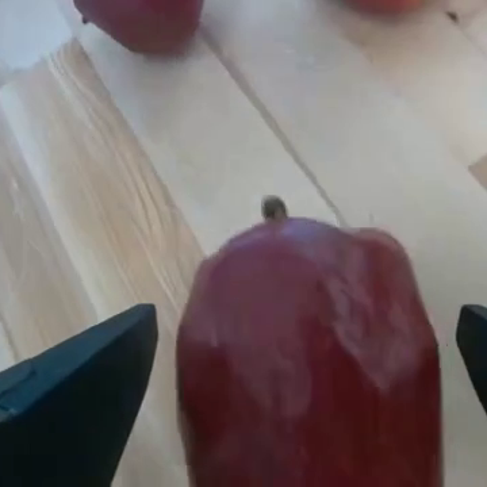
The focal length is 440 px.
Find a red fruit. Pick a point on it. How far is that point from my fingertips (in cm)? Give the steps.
Where the fingertips would meet: pixel (316, 324), depth ~ 11.0 cm
Red fruit: pixel (307, 349), depth ~ 9.1 cm
Ahead = object depth - fingertip depth = 9.1 - 11.0 = -1.9 cm
Right of the fingertips ~ -0.4 cm
Down from the fingertips ~ 0.2 cm
Straight-line distance = sqrt(ahead**2 + right**2 + down**2) = sqrt((-1.9)**2 + (-0.4)**2 + 0.2**2) = 2.0 cm
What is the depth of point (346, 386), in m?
0.089
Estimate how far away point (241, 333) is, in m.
0.094
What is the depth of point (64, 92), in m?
0.182
